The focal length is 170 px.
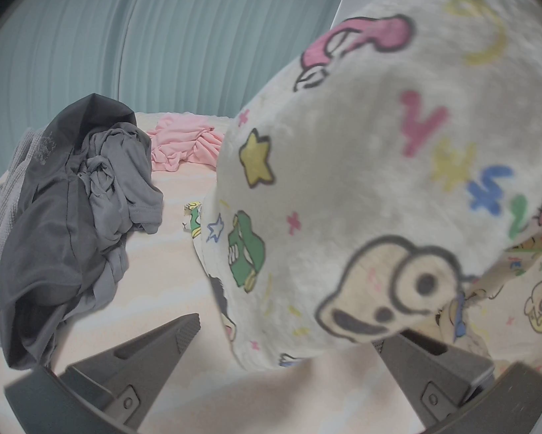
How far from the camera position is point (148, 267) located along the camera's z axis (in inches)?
5.67

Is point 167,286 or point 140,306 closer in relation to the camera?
point 140,306

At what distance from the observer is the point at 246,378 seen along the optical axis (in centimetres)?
9.2

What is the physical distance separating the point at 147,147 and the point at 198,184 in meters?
0.106

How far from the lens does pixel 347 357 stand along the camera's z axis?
0.117 m

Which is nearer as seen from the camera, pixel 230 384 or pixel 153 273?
pixel 230 384

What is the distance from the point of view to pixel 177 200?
0.781ft

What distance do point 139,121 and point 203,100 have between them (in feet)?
2.471

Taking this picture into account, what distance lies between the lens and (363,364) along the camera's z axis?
0.364 feet

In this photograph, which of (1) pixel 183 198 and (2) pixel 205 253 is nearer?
(2) pixel 205 253

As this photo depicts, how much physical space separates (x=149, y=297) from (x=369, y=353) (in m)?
0.213

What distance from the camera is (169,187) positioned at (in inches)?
10.26

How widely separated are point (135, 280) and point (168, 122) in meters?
0.333

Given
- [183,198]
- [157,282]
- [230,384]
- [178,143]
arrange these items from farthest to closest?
1. [178,143]
2. [183,198]
3. [157,282]
4. [230,384]

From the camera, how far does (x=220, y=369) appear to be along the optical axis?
0.307 ft

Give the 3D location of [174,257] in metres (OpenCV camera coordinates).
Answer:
(-0.101, 0.041, 0.163)

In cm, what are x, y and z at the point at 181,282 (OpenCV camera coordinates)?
(-8.4, 6.0, 14.3)

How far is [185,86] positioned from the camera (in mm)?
997

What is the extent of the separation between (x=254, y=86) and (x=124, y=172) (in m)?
1.561

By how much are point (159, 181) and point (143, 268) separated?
0.593 ft

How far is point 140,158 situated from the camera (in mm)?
181

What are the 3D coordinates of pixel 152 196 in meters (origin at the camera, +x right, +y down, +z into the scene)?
(-0.143, -0.026, 0.184)

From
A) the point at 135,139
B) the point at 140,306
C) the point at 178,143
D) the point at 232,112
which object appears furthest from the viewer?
the point at 232,112
